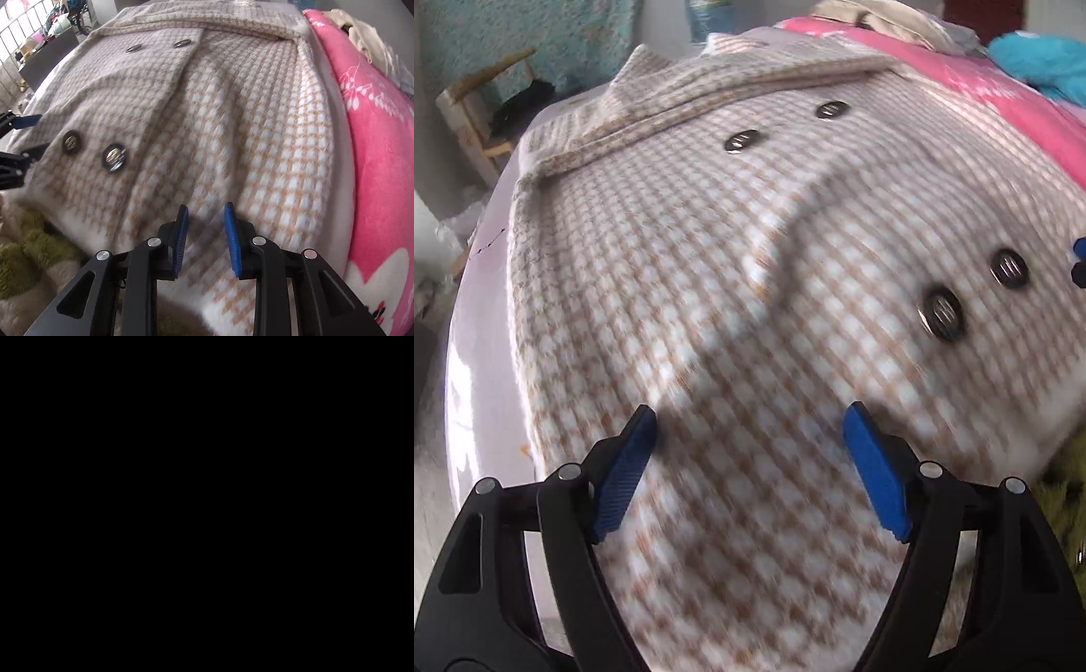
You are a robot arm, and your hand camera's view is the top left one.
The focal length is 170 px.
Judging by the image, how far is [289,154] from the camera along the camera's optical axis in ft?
0.45

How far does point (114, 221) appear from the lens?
0.400 feet

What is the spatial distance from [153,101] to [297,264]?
0.17m

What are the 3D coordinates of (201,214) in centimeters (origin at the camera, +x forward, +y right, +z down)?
(12.8, -0.4, 3.5)

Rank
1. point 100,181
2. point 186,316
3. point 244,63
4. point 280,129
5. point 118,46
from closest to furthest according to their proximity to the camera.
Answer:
1. point 186,316
2. point 100,181
3. point 280,129
4. point 244,63
5. point 118,46

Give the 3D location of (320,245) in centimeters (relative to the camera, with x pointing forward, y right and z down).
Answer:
(11.5, 9.8, 6.8)

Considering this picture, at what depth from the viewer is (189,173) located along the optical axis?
140mm

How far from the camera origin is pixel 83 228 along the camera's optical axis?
0.12 metres

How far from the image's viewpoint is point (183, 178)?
0.455 ft

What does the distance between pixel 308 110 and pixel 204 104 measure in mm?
108

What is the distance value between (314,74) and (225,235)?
20.7cm

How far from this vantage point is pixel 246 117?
16.0 centimetres

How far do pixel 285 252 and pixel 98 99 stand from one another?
0.23m

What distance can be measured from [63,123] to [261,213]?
247 mm

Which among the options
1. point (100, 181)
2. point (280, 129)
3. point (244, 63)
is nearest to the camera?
point (100, 181)

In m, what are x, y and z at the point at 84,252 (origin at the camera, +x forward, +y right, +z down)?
(0.116, -0.113, 0.079)

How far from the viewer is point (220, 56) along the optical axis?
0.642 feet

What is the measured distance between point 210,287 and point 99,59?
1.133 feet

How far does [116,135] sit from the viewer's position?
0.14 m

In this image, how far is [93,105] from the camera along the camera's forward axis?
15.7 cm

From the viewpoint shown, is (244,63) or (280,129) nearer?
(280,129)

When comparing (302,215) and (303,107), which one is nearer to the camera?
(302,215)

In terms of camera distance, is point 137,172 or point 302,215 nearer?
point 302,215
